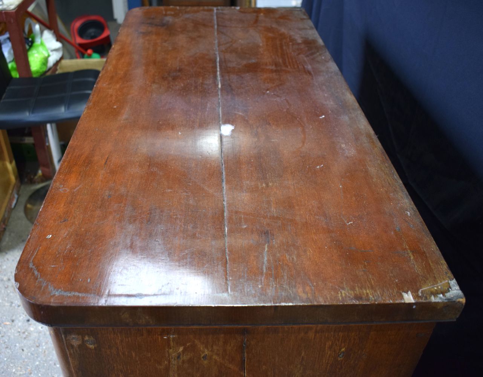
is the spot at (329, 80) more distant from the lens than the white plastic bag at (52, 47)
no

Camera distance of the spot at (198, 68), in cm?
That's 262.5 cm.

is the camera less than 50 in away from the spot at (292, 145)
no

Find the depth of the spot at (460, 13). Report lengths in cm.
244.4 cm.

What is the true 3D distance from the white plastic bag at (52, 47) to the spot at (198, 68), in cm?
It comes to 133.7 cm.

